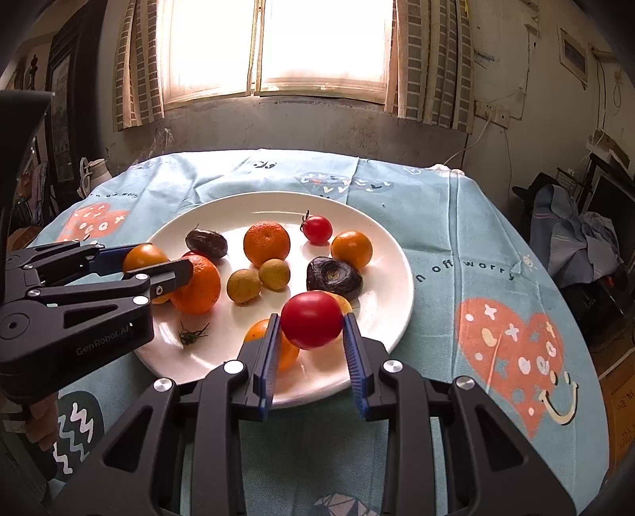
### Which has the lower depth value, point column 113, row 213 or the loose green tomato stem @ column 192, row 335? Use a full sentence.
Of point column 113, row 213 and the loose green tomato stem @ column 192, row 335, nearest the camera position is the loose green tomato stem @ column 192, row 335.

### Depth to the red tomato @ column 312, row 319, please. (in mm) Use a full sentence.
The depth of the red tomato @ column 312, row 319 is 110 millimeters.

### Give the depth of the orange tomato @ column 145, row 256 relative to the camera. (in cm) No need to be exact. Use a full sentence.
The orange tomato @ column 145, row 256 has a depth from the camera of 13 centimeters.

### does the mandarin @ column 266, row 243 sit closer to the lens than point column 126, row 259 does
No

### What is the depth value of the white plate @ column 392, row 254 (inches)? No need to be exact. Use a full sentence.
The white plate @ column 392, row 254 is at a depth of 9 inches.

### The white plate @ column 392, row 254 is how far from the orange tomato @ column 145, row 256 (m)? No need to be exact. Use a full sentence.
The direct distance between the orange tomato @ column 145, row 256 and the white plate @ column 392, row 254 works out to 0.21 meters.

